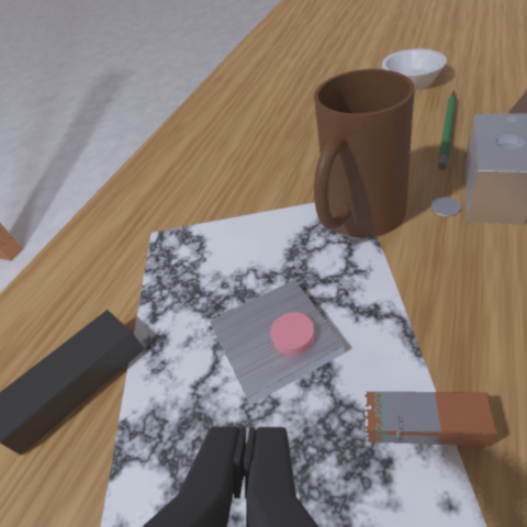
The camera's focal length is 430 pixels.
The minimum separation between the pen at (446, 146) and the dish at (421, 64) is 2.8 centimeters.
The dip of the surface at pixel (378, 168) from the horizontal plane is 90 deg.
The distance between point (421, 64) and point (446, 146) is 18.5 centimeters.
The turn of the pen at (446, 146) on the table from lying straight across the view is 69 deg.
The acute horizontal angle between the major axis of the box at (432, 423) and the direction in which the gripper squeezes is 5 deg.
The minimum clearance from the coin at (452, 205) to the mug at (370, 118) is 2.1 centimeters.
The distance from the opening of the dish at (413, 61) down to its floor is 1.8 centimeters.
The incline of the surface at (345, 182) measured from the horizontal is 90 deg.
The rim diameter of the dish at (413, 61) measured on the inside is 6.5 centimeters.
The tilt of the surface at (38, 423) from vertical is 0 deg.
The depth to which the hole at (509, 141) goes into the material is 0.8 centimeters.
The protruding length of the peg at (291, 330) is 0.7 centimeters.
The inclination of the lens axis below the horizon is 45 deg.
